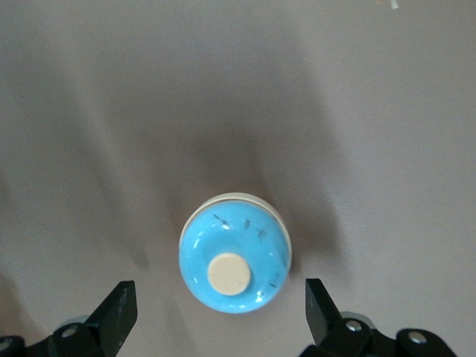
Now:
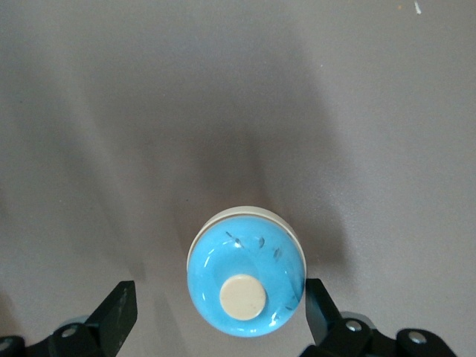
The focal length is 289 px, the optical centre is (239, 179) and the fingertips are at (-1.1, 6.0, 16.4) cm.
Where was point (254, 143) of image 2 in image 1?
[251, 140]
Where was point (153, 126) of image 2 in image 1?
[153, 122]
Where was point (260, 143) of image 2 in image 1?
[257, 140]
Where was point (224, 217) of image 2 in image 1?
[213, 202]
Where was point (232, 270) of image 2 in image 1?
[219, 249]
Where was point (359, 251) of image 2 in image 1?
[353, 243]
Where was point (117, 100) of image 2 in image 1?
[116, 96]
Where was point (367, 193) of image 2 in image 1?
[362, 187]
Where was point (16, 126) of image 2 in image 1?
[19, 119]
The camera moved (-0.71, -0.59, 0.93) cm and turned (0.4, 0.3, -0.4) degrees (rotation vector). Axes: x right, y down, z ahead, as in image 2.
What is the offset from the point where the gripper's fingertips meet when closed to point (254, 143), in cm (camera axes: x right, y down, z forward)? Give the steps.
Same point in image 1: (251, 140)
Lens distortion: small
With the camera's turn undone = (251, 140) rotated by (-0.4, -0.3, 0.4) degrees = (250, 142)
Parallax in x = 250 - 254 = -4 px, too small to triangulate
Depth by eye ≈ 15.5 cm
Right of the camera = (x - centre x) * depth / focal length = (254 - 239) * 15.5 / 289 = 0.8 cm
Down from the camera = (y - centre y) * depth / focal length = (143 - 179) * 15.5 / 289 = -1.9 cm
Offset = (right, down, depth) - fingertips = (0.8, -1.9, 15.5) - (-1.1, 6.0, 16.4) = (1.9, -7.9, -0.9) cm
Would the fingertips close on that exact spot? no
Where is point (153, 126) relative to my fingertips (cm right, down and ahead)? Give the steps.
Same point in image 1: (153, 122)
Lens distortion: small
With the camera's turn undone = (153, 122) rotated by (-0.4, -0.3, 0.4) degrees = (152, 123)
Parallax in y = 123 - 126 = -3 px, too small to triangulate
Depth by eye ≈ 15.9 cm
Right of the camera = (x - centre x) * depth / focal length = (153 - 239) * 15.9 / 289 = -4.7 cm
Down from the camera = (y - centre y) * depth / focal length = (126 - 179) * 15.9 / 289 = -2.9 cm
Offset = (right, down, depth) - fingertips = (-4.7, -2.9, 15.9) - (-1.1, 6.0, 16.4) = (-3.6, -8.9, -0.5) cm
Would the fingertips close on that exact spot? no
